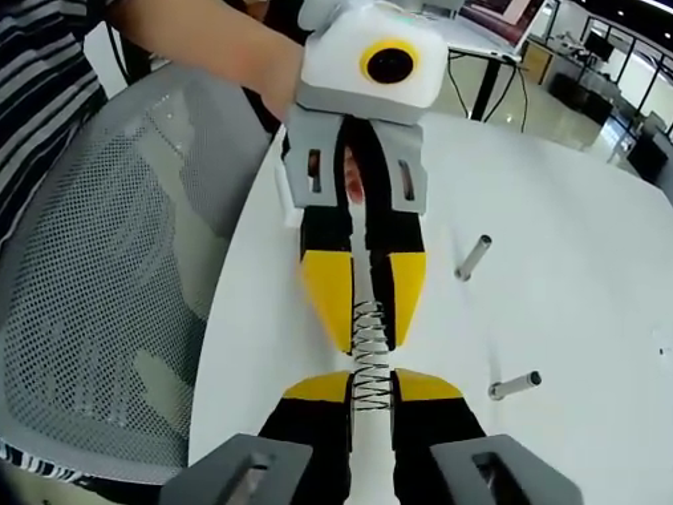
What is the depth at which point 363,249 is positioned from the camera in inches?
10.81

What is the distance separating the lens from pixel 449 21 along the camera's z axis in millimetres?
494

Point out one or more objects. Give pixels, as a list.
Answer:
- spring (374, 350)
- mesh chair (101, 322)

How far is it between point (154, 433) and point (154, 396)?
3.4cm

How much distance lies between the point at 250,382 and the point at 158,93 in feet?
0.95

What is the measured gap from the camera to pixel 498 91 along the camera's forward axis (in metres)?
2.69

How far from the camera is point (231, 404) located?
0.610ft

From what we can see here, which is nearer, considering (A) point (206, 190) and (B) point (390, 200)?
(B) point (390, 200)

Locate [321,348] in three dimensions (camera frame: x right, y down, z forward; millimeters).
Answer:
(-13, 77, 216)

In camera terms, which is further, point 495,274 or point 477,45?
point 477,45

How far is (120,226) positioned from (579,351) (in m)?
0.46

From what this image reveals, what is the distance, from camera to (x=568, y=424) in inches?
6.18

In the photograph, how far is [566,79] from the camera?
2770mm

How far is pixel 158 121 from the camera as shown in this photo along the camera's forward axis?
0.22 metres

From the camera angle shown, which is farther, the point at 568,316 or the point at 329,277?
the point at 568,316

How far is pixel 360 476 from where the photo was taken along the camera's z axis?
0.15 meters

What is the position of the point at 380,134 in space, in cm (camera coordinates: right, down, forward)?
(2.4, -6.8, 15.0)

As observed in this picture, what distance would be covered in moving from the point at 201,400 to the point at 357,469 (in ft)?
0.43
